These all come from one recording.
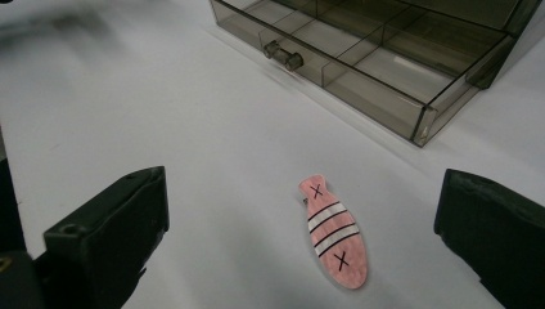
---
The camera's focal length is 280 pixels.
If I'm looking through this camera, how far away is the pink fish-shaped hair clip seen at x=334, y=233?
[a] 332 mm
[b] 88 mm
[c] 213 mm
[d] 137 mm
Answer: [d] 137 mm
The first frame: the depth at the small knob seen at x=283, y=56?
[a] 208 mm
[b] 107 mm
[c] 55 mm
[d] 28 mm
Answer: [a] 208 mm
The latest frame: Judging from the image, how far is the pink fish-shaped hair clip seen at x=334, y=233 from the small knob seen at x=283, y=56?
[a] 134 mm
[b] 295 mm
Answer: [a] 134 mm
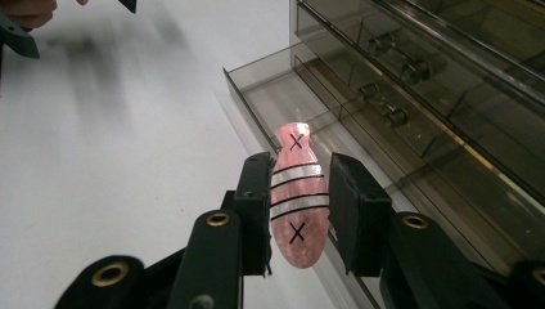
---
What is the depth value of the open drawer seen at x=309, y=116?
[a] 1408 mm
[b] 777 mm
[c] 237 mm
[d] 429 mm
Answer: [c] 237 mm
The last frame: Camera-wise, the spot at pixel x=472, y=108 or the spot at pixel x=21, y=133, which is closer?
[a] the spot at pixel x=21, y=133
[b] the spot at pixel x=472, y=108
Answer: [b] the spot at pixel x=472, y=108
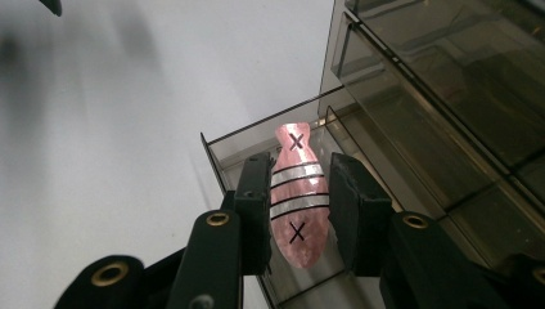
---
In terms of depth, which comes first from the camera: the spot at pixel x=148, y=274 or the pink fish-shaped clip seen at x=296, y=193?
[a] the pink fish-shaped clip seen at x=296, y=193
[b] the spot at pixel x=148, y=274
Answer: [b] the spot at pixel x=148, y=274
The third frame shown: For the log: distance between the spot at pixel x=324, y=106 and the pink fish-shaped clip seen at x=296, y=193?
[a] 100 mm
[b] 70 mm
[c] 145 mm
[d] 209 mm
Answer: [b] 70 mm
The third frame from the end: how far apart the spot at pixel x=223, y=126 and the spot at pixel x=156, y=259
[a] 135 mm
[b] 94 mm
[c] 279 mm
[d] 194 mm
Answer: [b] 94 mm
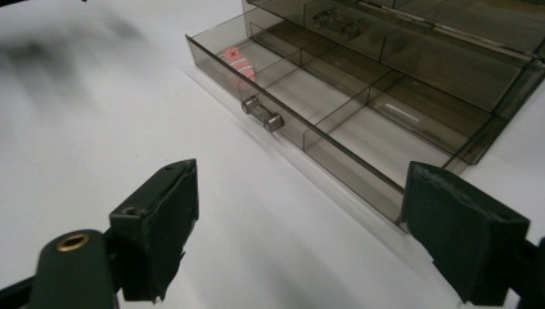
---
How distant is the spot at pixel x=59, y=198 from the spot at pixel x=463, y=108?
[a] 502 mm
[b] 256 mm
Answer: [b] 256 mm
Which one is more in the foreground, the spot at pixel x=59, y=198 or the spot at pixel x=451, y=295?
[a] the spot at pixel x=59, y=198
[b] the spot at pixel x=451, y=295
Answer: [b] the spot at pixel x=451, y=295
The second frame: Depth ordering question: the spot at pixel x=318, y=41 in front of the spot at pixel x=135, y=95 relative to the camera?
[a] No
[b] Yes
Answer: [b] Yes
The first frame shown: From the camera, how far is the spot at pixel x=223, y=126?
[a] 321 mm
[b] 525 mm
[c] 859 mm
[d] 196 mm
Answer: [d] 196 mm
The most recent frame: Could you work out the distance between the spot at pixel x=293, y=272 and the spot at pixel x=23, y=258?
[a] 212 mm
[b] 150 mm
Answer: [b] 150 mm
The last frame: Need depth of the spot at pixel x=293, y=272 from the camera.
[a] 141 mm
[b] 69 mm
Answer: [a] 141 mm
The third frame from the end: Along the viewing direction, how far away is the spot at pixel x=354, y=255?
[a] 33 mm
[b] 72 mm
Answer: [b] 72 mm
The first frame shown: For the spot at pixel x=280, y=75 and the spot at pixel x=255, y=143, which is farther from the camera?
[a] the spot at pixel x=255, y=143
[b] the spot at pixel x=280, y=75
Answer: [b] the spot at pixel x=280, y=75
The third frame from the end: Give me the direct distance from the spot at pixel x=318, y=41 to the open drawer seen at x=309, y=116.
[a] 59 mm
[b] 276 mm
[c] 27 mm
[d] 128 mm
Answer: [a] 59 mm
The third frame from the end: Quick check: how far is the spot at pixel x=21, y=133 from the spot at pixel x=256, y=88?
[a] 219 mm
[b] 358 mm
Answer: [a] 219 mm
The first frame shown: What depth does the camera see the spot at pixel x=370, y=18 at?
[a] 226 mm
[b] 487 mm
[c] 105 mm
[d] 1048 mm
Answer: [a] 226 mm
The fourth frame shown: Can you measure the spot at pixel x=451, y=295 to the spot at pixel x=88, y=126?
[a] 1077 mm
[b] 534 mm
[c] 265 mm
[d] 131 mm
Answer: [c] 265 mm
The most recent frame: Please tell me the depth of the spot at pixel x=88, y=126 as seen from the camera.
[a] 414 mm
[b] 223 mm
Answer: [b] 223 mm
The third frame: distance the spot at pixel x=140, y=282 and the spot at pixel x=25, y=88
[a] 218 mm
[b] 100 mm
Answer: [a] 218 mm
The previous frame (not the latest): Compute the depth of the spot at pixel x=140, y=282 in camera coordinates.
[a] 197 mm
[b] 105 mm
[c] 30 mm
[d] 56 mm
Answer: [d] 56 mm
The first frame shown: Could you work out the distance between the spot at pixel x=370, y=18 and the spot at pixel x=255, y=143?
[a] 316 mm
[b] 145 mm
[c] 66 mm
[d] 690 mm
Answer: [b] 145 mm
